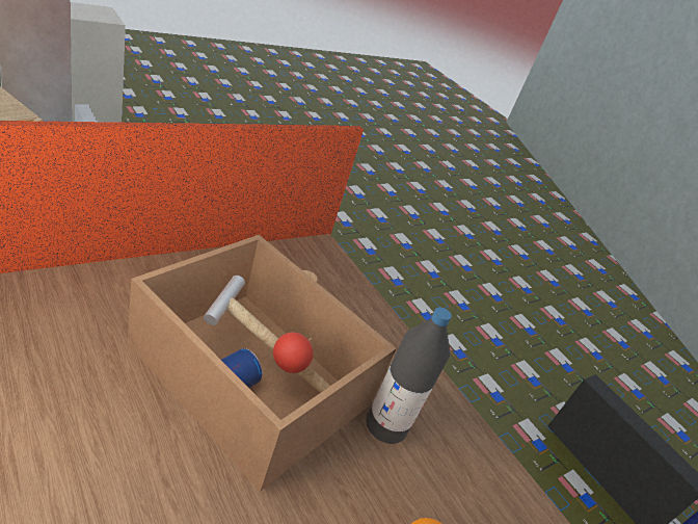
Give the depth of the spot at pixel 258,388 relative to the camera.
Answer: The spot at pixel 258,388 is at a depth of 110.1 centimeters.
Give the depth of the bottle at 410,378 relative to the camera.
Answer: The bottle at 410,378 is at a depth of 97.8 centimeters.
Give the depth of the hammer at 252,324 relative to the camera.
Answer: The hammer at 252,324 is at a depth of 104.3 centimeters.
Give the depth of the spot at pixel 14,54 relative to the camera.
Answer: The spot at pixel 14,54 is at a depth of 222.7 centimeters.
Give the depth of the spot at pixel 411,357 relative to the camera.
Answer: The spot at pixel 411,357 is at a depth of 95.8 centimeters.
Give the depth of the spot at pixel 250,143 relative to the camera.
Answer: The spot at pixel 250,143 is at a depth of 128.6 centimeters.
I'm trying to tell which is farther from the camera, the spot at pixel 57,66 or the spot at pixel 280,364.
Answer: In this photo, of the spot at pixel 57,66 and the spot at pixel 280,364, the more distant one is the spot at pixel 57,66.
